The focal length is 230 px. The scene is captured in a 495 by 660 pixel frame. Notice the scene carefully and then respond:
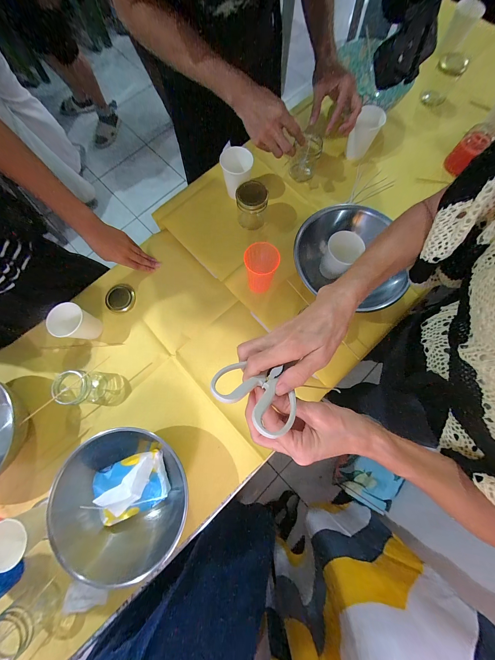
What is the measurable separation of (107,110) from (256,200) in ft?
4.86

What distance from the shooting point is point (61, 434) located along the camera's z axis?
1.666ft

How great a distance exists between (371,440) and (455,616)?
1.651 feet

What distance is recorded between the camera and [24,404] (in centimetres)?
50.5

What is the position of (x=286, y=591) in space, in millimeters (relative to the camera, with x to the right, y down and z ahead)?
(117, 785, 692)

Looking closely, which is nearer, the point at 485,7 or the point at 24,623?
the point at 24,623

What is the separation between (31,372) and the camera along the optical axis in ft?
1.73

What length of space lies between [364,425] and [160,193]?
1603mm

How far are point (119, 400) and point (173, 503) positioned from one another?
0.24 m

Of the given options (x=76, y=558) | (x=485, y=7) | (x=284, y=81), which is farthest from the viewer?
(x=284, y=81)

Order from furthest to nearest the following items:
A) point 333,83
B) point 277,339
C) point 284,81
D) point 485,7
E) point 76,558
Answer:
point 284,81, point 485,7, point 333,83, point 76,558, point 277,339

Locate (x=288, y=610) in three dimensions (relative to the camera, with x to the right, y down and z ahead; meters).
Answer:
(0.115, 0.785, 0.647)

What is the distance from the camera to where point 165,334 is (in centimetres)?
55.4

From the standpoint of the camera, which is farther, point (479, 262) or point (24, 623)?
point (24, 623)

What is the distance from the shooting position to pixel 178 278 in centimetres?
57.4

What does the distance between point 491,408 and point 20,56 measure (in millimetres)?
2492

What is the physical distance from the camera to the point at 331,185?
1.997 ft

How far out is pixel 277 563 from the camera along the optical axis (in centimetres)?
76.8

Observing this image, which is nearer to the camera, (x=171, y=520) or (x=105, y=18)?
(x=171, y=520)

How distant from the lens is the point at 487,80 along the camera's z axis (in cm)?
83.9

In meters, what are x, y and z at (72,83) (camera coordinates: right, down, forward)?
(-0.879, -1.237, 1.159)

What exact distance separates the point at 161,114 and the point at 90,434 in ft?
6.73

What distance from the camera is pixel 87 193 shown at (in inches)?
49.82
